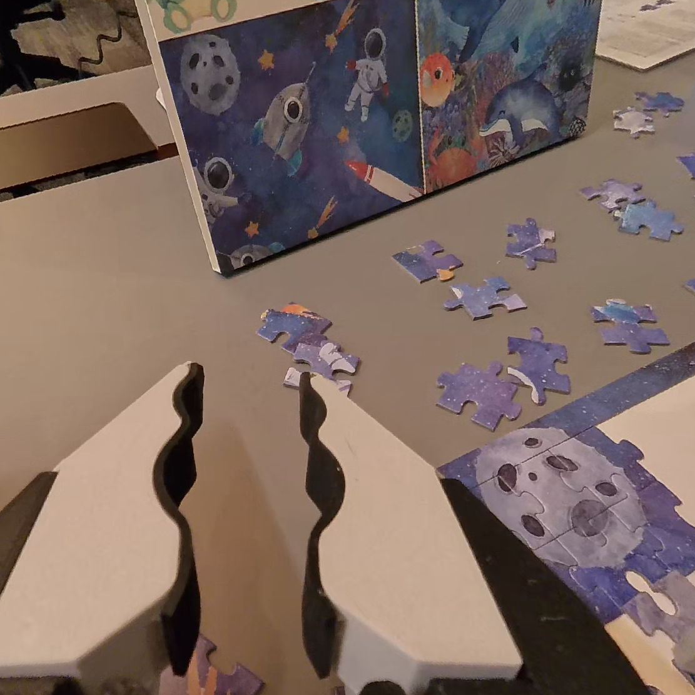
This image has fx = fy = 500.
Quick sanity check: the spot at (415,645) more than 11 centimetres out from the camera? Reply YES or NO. NO
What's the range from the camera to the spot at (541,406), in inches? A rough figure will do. Somewhere near 10 inches.
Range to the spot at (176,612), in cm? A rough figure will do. I'd estimate 6 centimetres.
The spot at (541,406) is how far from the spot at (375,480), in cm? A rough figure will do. It comes to 18 centimetres.
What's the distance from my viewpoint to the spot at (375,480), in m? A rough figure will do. It's 0.09 metres away.
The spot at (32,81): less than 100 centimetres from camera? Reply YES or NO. NO
